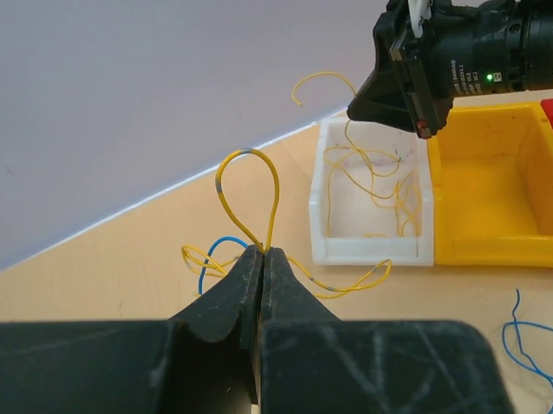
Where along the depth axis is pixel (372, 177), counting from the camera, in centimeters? ~48.6 centimeters
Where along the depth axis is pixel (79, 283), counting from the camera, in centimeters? ~49.1 centimeters
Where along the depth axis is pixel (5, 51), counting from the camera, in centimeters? ~39.2 centimeters
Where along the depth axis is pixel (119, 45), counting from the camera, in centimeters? ~42.8 centimeters
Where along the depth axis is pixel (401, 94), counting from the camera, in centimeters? ~30.5 centimeters
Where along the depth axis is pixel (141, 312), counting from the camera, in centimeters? ~43.9 centimeters
